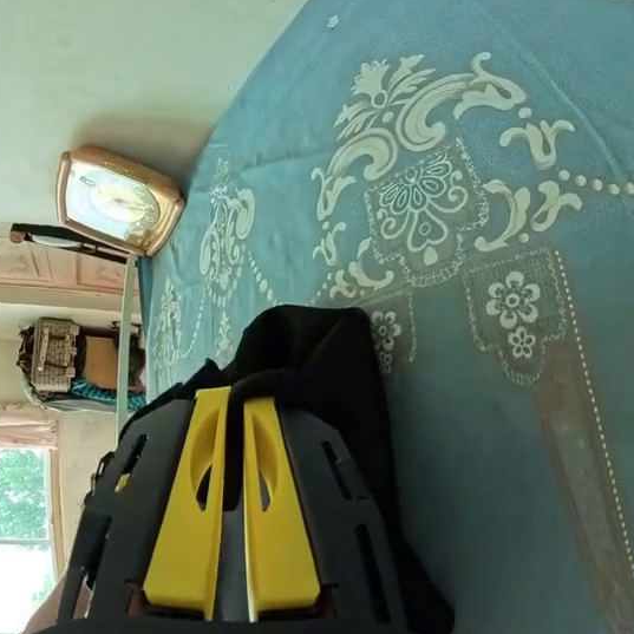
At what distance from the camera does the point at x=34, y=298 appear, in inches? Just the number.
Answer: 68.2
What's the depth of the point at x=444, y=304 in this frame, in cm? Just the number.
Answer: 26.9
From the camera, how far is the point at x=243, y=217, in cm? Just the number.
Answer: 59.1
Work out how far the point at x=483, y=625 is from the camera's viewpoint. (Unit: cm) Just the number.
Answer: 15.7
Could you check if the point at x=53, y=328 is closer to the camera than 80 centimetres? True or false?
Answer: False
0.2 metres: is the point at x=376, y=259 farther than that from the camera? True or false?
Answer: True
